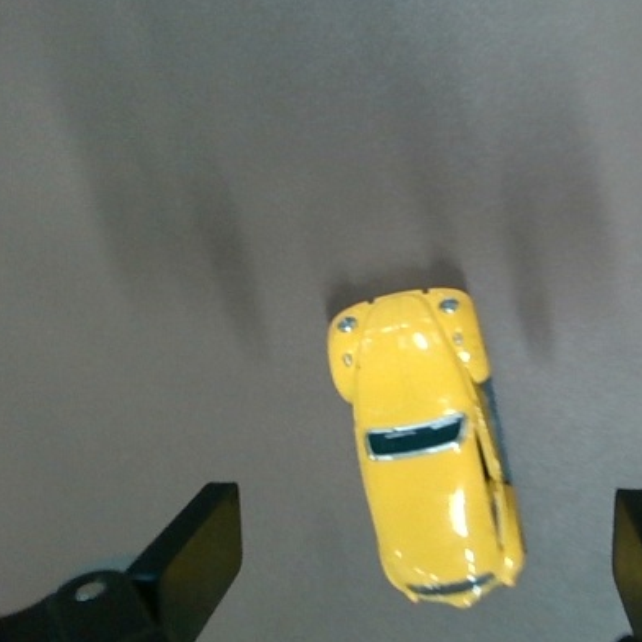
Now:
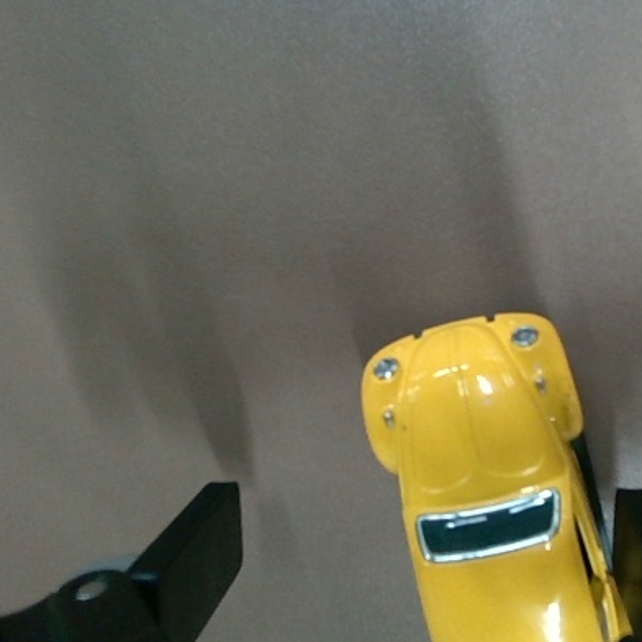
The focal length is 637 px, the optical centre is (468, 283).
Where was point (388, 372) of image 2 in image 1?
[348, 327]
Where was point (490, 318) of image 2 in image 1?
[425, 291]
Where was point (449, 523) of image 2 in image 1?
[388, 435]
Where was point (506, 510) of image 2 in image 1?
[429, 426]
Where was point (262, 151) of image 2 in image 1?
[260, 159]
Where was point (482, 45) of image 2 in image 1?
[428, 91]
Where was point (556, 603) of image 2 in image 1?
[461, 491]
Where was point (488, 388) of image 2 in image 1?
[421, 343]
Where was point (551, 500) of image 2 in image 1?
[460, 420]
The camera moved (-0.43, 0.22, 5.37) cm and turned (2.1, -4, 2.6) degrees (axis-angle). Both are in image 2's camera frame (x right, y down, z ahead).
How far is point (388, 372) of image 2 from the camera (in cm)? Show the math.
In image 1: (348, 327)
Lens distortion: small
With the camera's turn undone = (348, 327) rotated by (-2.1, 4, -2.6) degrees = (396, 354)
Disparity in y = 354 - 372 = -18 px
Pixels from centre = 354 - 283 = 71 px
Depth = (focal length × move down - pixels from centre × move ahead) / disparity = (637 × 0.22 - 71 × 5.37) / (-18) = (140.14 - 381.27) / (-18) = -241.13 / (-18) = 13.4 cm
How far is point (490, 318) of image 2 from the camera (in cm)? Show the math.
In image 1: (425, 291)
Lens distortion: small
With the camera's turn undone = (425, 291) rotated by (-2.1, 4, -2.6) degrees = (470, 315)
Disparity in x = 470 - 490 = -20 px
Pixels from centre = 470 - 468 = 2 px
Depth = (focal length × move right - pixels from centre × move ahead) / disparity = (637 × (-0.43) - 2 × 5.37) / (-20) = (-273.91 - 10.74) / (-20) = -284.65 / (-20) = 14.2 cm
